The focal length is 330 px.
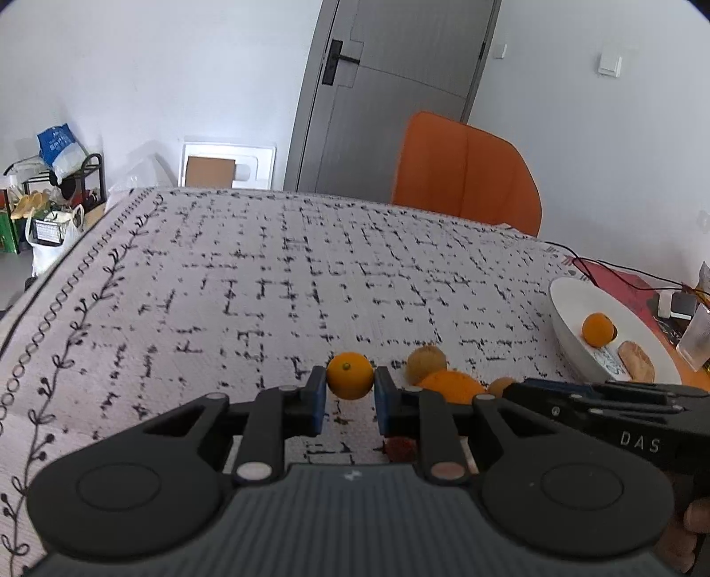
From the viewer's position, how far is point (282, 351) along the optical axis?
0.648 ft

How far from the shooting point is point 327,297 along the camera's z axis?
0.253m

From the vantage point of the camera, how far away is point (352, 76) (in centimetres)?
130.5

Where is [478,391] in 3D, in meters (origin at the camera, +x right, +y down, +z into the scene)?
(0.067, 0.051, 0.163)

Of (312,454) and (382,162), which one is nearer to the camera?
(312,454)

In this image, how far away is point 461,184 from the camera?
0.758 m

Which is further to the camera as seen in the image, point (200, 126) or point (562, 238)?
point (200, 126)

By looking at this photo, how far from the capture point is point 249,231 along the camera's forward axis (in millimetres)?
315

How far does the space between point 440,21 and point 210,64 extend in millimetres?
1132

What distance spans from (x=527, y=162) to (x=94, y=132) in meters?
2.052

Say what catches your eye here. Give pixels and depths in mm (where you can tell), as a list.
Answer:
- rack [100, 173]: 1239 mm
- grey door [391, 88]: 1378 mm
- small red fruit [400, 448]: 152 mm
- orange chair [466, 173]: 758 mm
- plate [573, 328]
- kiwi [427, 364]: 196 mm

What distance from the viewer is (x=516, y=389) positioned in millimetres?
169

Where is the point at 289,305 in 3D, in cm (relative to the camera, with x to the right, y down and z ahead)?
(-4.5, 0.6, 23.5)

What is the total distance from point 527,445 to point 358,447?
0.375 feet

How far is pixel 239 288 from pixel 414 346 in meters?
0.135

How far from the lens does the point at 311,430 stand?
0.095 metres

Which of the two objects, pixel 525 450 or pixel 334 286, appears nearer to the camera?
pixel 525 450

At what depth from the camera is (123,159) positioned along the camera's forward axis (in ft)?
4.176
